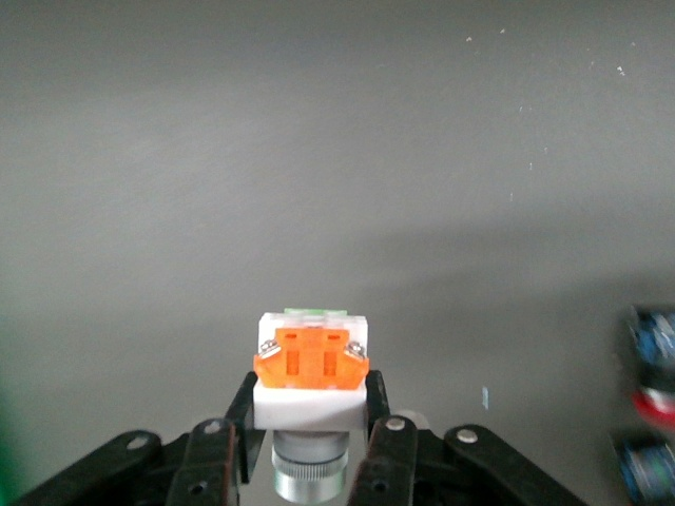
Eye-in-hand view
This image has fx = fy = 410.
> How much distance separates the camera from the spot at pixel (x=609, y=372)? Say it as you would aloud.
three hundred thirteen millimetres
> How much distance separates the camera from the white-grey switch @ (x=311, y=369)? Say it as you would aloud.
one hundred thirty-five millimetres
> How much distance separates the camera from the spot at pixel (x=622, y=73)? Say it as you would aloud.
two hundred seventy-eight millimetres
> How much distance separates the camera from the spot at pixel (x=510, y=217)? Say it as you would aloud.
two hundred ninety-five millimetres
